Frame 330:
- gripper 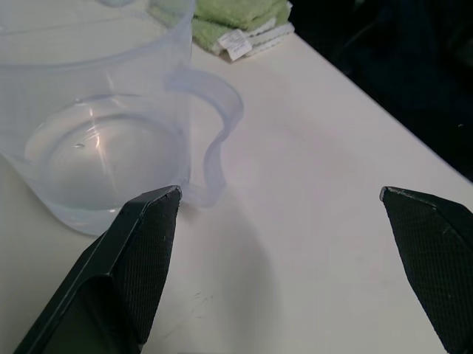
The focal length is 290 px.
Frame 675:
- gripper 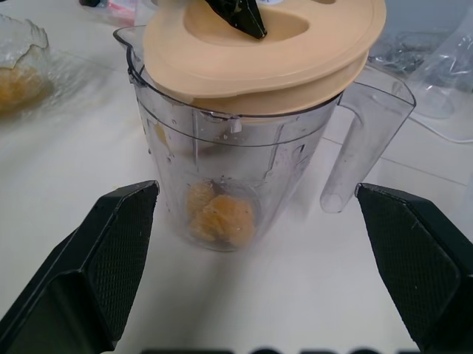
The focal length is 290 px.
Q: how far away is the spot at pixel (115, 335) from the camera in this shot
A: 6.5 cm
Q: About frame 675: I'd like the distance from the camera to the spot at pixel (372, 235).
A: 9.0 cm
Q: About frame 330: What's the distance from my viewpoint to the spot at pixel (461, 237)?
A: 6.6 cm
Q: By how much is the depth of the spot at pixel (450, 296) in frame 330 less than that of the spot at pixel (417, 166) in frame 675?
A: 32.5 cm
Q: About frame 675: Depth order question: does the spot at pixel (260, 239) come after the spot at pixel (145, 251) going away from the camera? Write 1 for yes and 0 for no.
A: 1
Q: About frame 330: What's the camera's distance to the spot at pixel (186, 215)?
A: 17.4 cm
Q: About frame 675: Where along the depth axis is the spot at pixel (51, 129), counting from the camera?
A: 35.6 cm
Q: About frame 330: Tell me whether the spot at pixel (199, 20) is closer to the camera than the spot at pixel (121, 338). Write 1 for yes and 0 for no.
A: 0
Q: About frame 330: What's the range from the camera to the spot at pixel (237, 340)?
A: 13.9 cm
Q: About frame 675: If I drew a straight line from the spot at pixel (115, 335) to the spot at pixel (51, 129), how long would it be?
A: 36.4 cm
